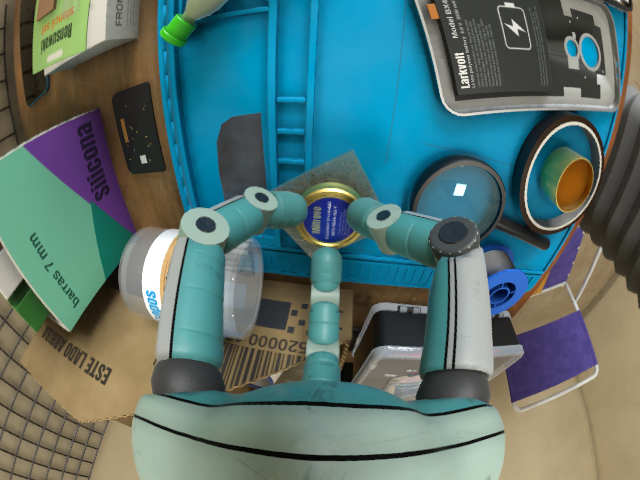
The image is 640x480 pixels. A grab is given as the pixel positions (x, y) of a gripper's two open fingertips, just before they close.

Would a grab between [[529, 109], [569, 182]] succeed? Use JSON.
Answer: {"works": false, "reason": "finger_hits_object"}

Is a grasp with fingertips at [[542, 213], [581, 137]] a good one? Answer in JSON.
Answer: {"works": true}

